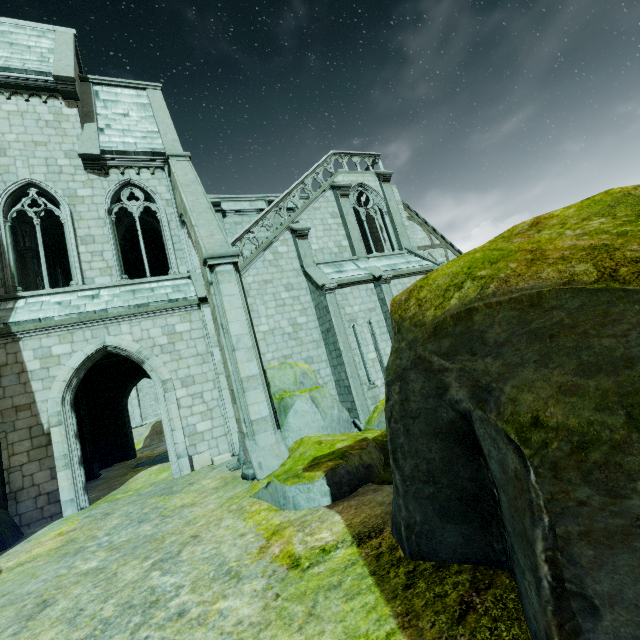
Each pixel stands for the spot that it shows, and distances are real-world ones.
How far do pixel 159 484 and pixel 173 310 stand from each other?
5904mm

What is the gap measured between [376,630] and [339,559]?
1109 millimetres

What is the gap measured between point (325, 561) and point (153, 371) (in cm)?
949

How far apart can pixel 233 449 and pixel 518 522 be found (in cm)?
1044

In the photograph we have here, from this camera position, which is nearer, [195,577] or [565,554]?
[565,554]

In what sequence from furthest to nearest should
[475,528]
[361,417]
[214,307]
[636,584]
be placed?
[361,417] > [214,307] > [475,528] > [636,584]

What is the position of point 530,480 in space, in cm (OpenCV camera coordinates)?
(135, 103, 204)

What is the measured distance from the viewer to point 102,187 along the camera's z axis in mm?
12648

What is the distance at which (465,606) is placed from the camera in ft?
8.37

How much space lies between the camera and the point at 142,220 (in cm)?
1595

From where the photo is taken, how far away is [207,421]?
448 inches

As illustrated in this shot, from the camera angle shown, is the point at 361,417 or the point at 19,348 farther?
the point at 361,417

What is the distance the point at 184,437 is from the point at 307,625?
9469 mm

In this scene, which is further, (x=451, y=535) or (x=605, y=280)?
(x=451, y=535)

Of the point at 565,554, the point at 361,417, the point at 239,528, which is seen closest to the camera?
the point at 565,554

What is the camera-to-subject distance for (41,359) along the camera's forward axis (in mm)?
10016

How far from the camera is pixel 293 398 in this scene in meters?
9.03

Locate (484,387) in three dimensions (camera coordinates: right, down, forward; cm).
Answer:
(146, 60, 284)

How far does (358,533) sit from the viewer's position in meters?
4.05

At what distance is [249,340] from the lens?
8.38 meters

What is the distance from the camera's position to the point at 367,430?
931 cm

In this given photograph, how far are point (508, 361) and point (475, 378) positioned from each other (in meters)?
0.33

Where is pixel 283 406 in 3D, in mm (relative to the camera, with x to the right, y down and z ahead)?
(-1041, 2467, 9125)
